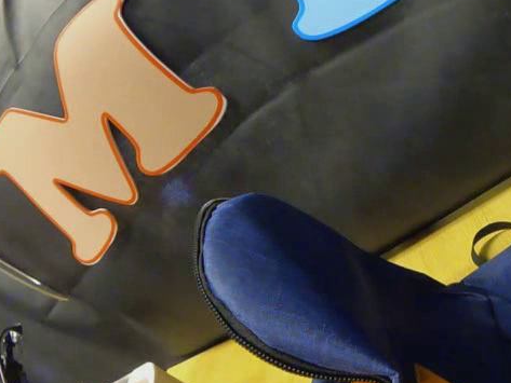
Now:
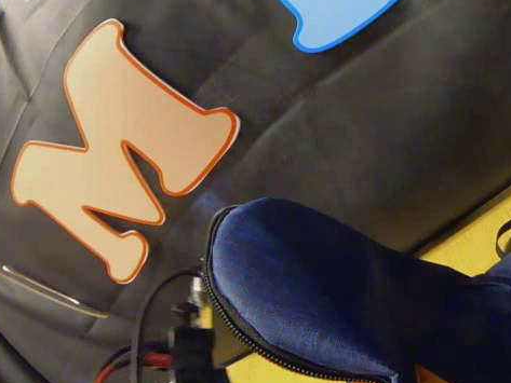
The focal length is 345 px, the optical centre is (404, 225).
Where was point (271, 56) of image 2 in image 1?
[267, 40]
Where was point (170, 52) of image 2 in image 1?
[166, 27]
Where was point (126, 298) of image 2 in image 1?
[90, 281]
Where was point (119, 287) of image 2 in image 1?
[83, 269]
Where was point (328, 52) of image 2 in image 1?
[326, 41]
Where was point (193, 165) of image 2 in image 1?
[173, 145]
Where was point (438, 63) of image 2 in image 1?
[432, 61]
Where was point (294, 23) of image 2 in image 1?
[296, 8]
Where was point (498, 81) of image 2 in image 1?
[489, 85]
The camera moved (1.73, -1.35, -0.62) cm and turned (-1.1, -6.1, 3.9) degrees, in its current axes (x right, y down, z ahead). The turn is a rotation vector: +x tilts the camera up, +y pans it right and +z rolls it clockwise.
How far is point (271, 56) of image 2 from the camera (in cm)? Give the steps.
In image 1: (267, 40)
Lens distortion: too large to triangulate
Depth ≈ 32.8 cm
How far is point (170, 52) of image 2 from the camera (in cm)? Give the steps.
In image 1: (166, 27)
Lens distortion: too large to triangulate
Depth ≈ 29.4 cm
